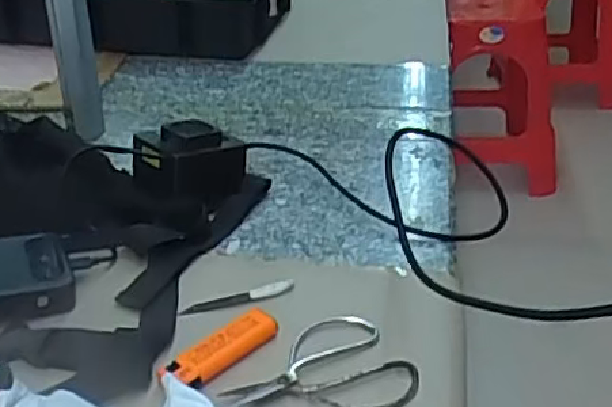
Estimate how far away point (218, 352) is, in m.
0.464
